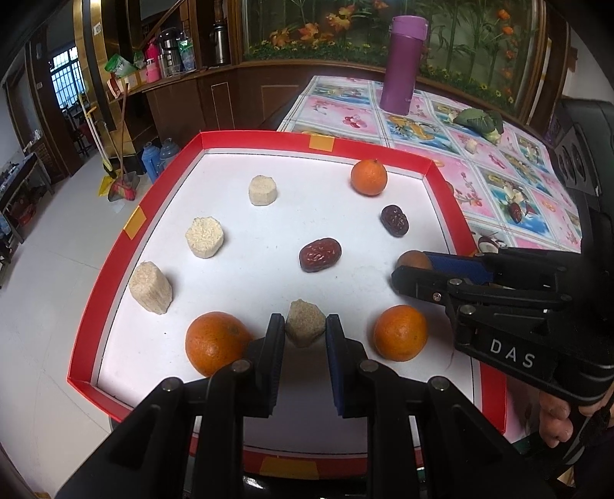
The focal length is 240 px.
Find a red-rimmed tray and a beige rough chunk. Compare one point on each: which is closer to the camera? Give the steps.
Red-rimmed tray: pixel (265, 136), depth ≈ 22.0 cm
Beige rough chunk: pixel (305, 321), depth ≈ 11.6 cm
Depths: 11.6 < 22.0
Answer: beige rough chunk
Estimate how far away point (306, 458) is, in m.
0.086
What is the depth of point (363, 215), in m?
0.189
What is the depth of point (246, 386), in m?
0.071
